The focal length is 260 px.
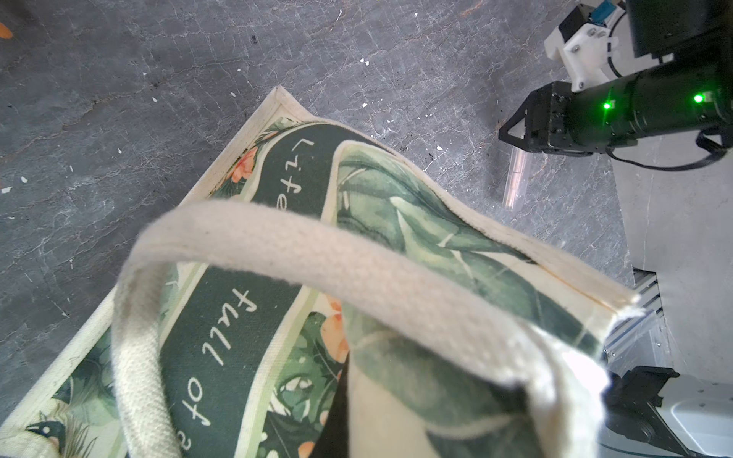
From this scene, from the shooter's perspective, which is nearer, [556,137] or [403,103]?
[556,137]

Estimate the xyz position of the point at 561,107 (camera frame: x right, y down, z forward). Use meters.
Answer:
(0.207, -0.113, 0.269)

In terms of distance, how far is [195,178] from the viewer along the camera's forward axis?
267mm

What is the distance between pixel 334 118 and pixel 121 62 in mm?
211

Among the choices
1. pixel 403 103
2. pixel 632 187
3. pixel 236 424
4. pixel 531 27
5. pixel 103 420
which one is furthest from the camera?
pixel 632 187

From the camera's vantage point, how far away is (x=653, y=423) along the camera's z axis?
0.320m

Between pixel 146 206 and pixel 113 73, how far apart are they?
0.122m

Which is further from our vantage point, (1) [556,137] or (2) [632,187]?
(2) [632,187]

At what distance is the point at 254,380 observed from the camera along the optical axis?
0.382 ft

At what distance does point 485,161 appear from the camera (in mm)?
396

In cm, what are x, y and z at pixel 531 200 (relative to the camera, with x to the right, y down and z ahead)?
(27.8, -3.3, 42.9)

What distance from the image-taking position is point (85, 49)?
0.238m

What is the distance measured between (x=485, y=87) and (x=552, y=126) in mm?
162

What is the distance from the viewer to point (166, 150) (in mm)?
259

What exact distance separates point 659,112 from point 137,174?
0.469 m

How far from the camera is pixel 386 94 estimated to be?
34.0cm

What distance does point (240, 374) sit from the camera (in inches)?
4.70
